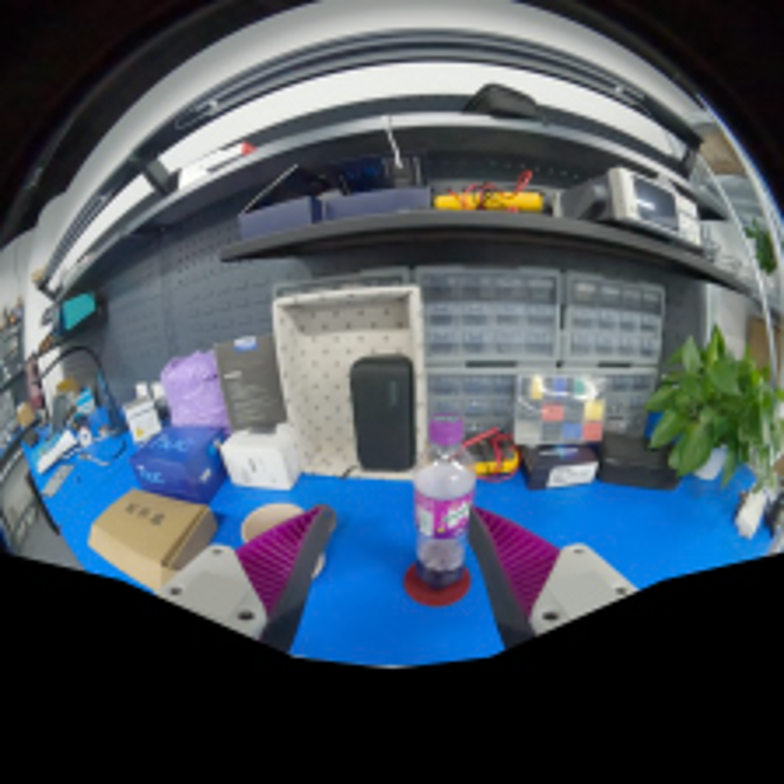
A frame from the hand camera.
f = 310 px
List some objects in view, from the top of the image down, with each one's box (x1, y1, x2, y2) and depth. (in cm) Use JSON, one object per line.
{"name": "blue box", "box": [322, 186, 434, 220], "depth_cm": 44.6}
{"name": "yellow multimeter", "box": [434, 192, 546, 214], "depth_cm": 38.0}
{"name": "blue box", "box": [238, 196, 322, 238], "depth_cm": 42.5}
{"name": "white box", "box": [273, 287, 427, 480], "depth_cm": 56.6}
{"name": "purple plastic bag", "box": [161, 350, 231, 427], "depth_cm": 58.4}
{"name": "black speaker", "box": [350, 357, 416, 472], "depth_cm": 50.4}
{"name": "white box", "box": [122, 399, 161, 444], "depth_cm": 73.8}
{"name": "plastic bottle", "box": [413, 416, 476, 588], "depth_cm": 25.7}
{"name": "white box", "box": [220, 424, 301, 490], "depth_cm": 52.8}
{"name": "blue box", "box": [564, 424, 584, 441], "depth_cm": 51.2}
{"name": "blue box", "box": [130, 427, 228, 504], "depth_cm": 44.0}
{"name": "yellow multimeter", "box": [466, 427, 518, 476], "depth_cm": 54.6}
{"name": "red round coaster", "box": [402, 564, 469, 606], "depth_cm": 32.4}

